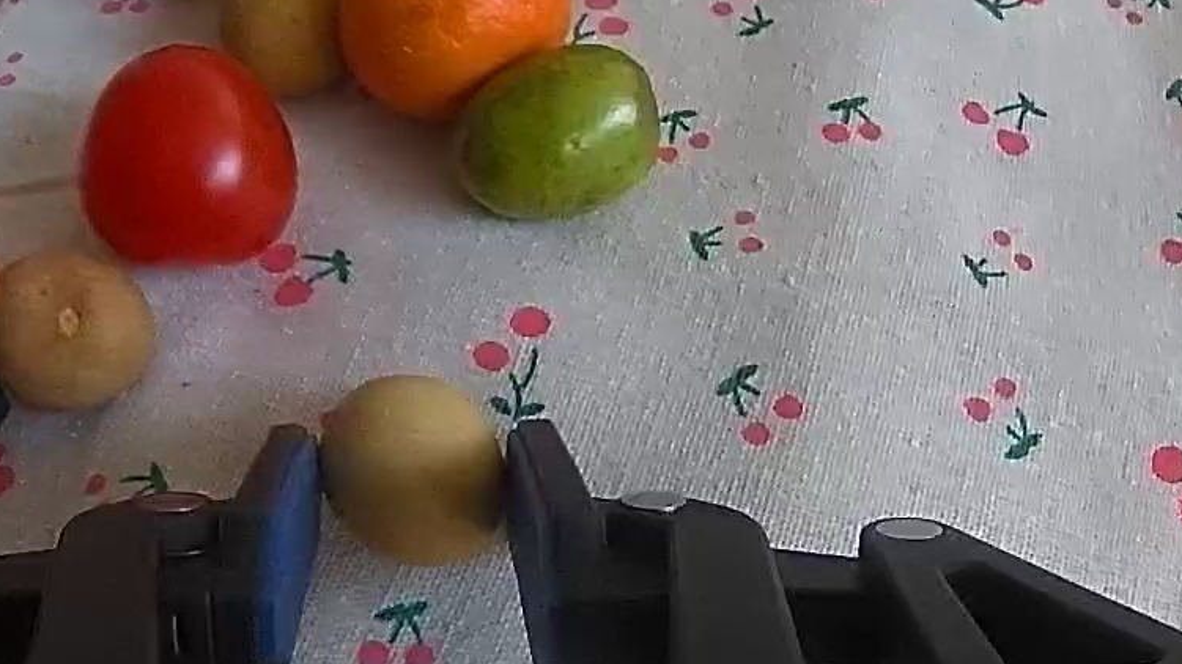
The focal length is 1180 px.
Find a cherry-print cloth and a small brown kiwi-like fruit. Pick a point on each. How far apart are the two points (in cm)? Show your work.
Cherry-print cloth: pixel (1167, 178), depth ≈ 18.4 cm
Small brown kiwi-like fruit: pixel (73, 328), depth ≈ 17.8 cm
Gap in the image plane ≈ 19.2 cm
Depth gap = 18.4 - 17.8 = 0.6 cm
Straight-line distance = √(gap in the image plane² + depth gap²) = √(19.2² + 0.6²) = 19.2 cm
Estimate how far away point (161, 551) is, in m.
0.09
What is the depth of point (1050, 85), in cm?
20.2
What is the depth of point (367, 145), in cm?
21.5
